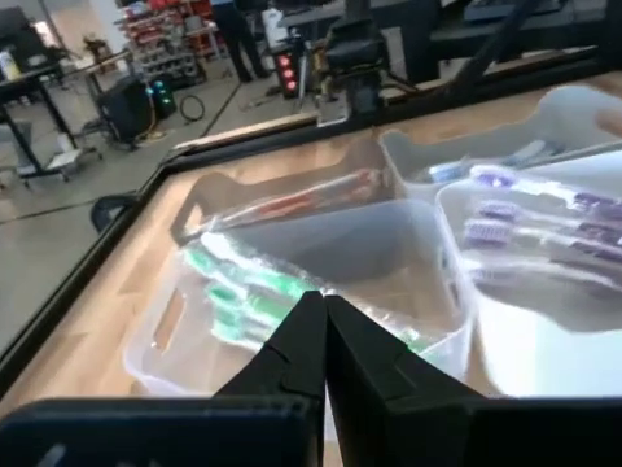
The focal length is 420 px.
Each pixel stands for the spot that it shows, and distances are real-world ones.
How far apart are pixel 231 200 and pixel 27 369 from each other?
25.7cm

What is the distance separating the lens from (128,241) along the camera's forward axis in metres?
0.549

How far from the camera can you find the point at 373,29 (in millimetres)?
617

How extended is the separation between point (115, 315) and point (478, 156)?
0.406 metres

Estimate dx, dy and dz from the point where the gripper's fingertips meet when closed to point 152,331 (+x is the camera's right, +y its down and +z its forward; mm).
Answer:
(-108, 44, 160)

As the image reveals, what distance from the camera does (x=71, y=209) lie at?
3245 mm

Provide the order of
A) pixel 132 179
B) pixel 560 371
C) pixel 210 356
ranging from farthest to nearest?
pixel 132 179 → pixel 210 356 → pixel 560 371

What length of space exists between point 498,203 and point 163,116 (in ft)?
16.294

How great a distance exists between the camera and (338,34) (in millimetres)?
622

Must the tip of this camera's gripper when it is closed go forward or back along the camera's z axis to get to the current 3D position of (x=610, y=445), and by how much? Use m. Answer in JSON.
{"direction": "back", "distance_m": 0.072}

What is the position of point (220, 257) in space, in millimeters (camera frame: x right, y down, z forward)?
(-67, 18, 307)

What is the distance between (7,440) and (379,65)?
0.687 m

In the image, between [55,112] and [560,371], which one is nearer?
[560,371]

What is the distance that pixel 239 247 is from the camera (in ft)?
1.020

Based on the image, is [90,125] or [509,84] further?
[90,125]

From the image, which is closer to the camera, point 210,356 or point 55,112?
point 210,356

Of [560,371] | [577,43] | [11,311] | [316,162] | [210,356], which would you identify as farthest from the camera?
[11,311]

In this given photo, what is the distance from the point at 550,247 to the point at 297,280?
0.159 metres

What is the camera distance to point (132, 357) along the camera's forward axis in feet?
0.780

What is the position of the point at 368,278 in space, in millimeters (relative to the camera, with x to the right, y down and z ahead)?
(49, 39, 370)

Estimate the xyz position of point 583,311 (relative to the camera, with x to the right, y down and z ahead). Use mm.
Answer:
(168, 49, 268)

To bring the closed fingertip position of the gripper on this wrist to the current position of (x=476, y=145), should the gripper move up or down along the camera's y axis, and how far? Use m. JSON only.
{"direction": "up", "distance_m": 0.109}

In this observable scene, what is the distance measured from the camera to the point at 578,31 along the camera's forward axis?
0.726 metres

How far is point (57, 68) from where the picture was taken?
12.041 ft

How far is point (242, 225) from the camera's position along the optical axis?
13.29 inches

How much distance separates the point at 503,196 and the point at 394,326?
0.125 m

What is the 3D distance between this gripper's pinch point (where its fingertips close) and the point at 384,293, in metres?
0.249
